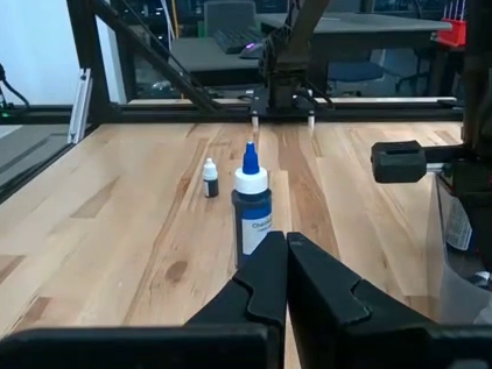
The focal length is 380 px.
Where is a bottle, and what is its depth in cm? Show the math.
Location: (250, 196)
Opposite edges: (233, 204), (271, 204)
Span in pixels = 271 − 233 = 38 px
Real span ≈ 3.1 cm
Distance from the camera = focal length × real span ÷ span in pixels = 380 × 3.1 ÷ 38 = 31.0 cm
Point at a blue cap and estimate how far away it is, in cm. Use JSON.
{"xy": [250, 168], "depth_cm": 30.7}
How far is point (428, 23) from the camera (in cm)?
108.9
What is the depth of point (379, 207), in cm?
44.4
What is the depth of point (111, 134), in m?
0.706
